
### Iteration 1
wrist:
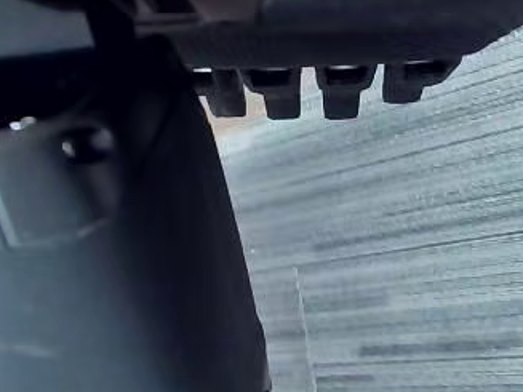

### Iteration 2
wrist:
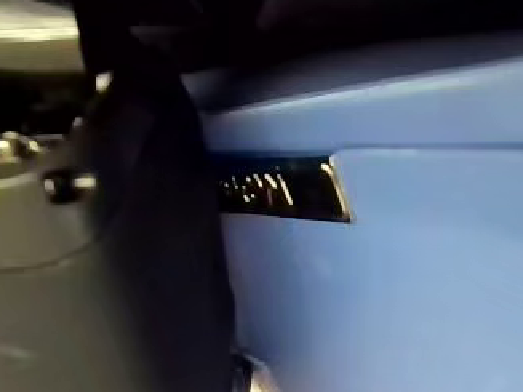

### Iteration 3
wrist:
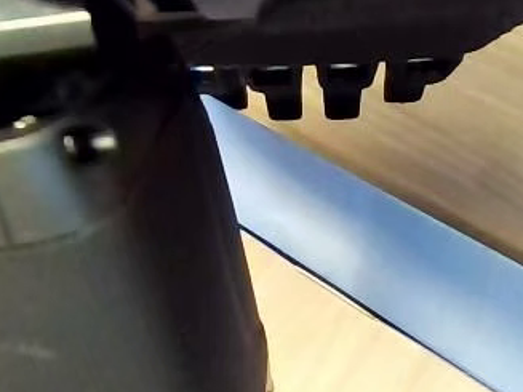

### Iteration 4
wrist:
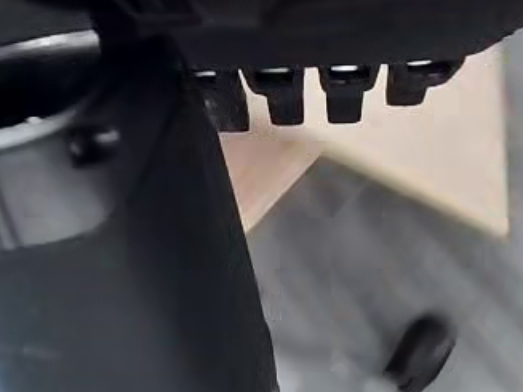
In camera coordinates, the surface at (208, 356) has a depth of six centimetres.
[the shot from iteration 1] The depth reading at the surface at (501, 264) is fifty-five centimetres.
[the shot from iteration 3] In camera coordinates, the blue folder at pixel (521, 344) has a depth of twelve centimetres.
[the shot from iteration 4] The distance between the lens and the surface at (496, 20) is six centimetres.
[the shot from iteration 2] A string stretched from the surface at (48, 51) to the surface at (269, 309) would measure six centimetres.
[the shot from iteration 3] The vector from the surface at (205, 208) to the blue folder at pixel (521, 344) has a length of ten centimetres.
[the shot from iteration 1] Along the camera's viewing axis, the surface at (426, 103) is sixty-one centimetres out.
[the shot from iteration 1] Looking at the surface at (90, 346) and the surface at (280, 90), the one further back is the surface at (280, 90).
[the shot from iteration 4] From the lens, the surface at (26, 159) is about five centimetres away.
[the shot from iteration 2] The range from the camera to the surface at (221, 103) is seven centimetres.
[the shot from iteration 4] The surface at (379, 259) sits seventy-eight centimetres from the camera.
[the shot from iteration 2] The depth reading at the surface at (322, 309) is eight centimetres.
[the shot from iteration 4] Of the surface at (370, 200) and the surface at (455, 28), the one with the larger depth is the surface at (370, 200).
